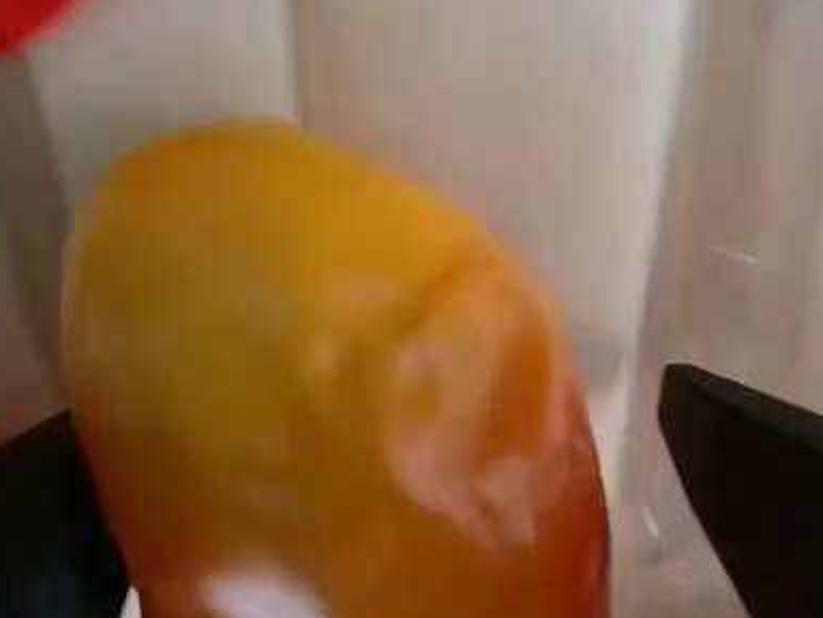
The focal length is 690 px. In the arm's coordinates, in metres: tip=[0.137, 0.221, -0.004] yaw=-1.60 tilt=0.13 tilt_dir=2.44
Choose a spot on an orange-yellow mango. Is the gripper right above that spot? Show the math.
Orange-yellow mango: pixel (331, 404)
Spot straight below the gripper: (429, 392)
Error right in the image ≈ -0.012 m
Error up in the image ≈ 0.023 m
Image right, in the arm's axes = (cos(yaw), sin(yaw)) = (cos(-1.60), sin(-1.60)) = (-0.029, -1.000)
Image up, in the arm's axes = (-sin(yaw), cos(yaw)) = (1.000, -0.029)
Move = error right · image right + error up · image up = -0.012 · (-0.029, -1.000) + 0.023 · (1.000, -0.029) = (0.023, 0.011) m
Goal = tip + move = (0.137, 0.221) + (0.023, 0.011) = (0.160, 0.232) m
Length of the move = √(0.023² + 0.011²) = 0.025 m
Lined up (within 0.02 m)? 0.025 ≥ 0.02, so no
